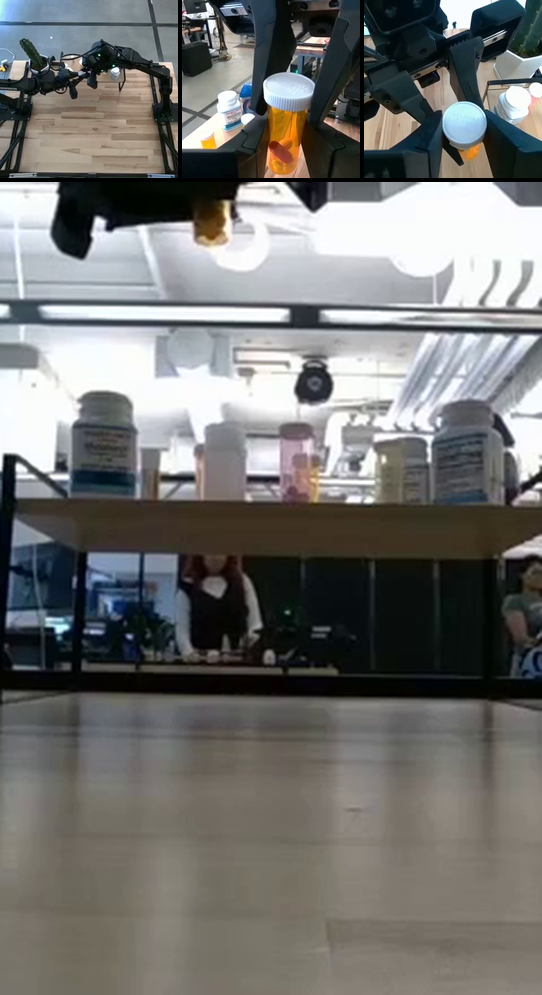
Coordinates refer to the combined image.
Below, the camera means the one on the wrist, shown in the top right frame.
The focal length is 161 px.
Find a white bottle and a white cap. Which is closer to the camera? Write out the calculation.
White bottle: pixel (514, 101), depth ≈ 24.7 cm
White cap: pixel (465, 123), depth ≈ 9.3 cm
Compare the depths: 9.3 < 24.7
Answer: white cap
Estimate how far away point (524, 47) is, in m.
0.420
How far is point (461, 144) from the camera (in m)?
0.088
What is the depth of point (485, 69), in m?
0.574
